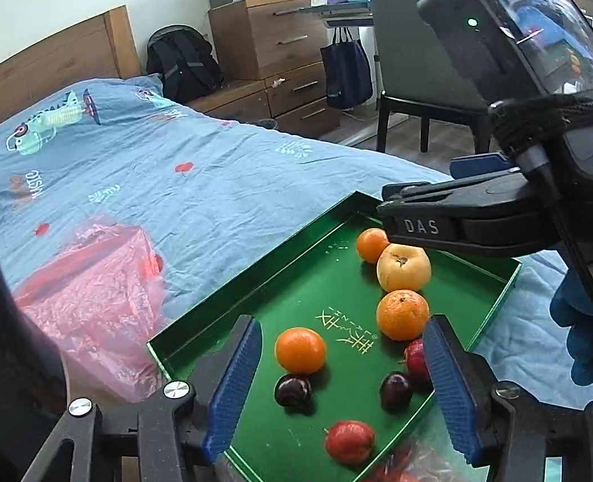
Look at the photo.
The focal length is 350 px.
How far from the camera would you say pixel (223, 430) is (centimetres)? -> 8.1
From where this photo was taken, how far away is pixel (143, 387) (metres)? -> 0.283
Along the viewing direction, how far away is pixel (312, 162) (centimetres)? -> 57.0
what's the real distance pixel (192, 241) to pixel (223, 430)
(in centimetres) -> 39.4
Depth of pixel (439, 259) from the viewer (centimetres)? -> 34.2
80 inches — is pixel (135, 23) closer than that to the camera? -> Yep
